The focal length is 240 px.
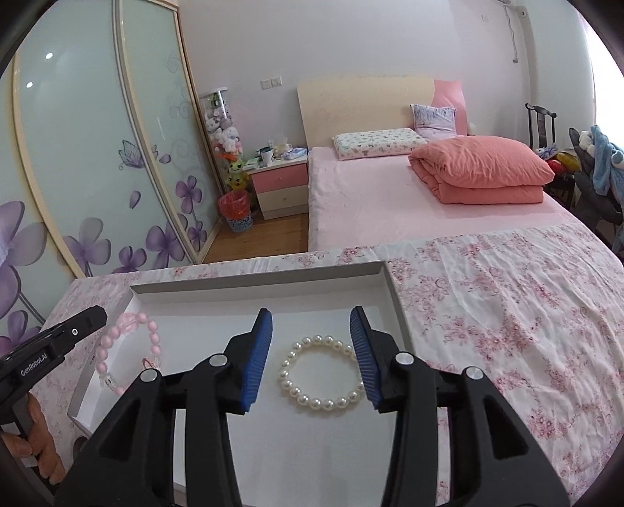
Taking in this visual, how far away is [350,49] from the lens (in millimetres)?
1417

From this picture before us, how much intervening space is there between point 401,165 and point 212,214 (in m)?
1.541

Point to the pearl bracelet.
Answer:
(321, 374)

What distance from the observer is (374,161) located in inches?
56.29

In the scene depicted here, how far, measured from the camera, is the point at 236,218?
1836 mm

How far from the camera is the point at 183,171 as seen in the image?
1.529 meters

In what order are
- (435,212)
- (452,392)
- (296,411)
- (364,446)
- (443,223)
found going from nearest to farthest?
(452,392) < (364,446) < (296,411) < (443,223) < (435,212)

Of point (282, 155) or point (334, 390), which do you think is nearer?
point (334, 390)

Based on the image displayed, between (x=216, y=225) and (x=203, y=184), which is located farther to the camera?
(x=216, y=225)

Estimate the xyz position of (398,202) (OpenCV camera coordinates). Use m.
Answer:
(0.383, -0.225, 0.998)

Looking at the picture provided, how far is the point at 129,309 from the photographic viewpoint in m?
0.248

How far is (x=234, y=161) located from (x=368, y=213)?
4.527ft

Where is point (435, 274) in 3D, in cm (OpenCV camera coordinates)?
(13.6, 2.3, 23.9)

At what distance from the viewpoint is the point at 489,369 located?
14.0cm

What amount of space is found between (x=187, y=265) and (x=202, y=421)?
169.8 centimetres

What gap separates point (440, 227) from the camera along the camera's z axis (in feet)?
2.656

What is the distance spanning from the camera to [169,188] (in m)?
1.353

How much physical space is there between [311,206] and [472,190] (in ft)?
2.458
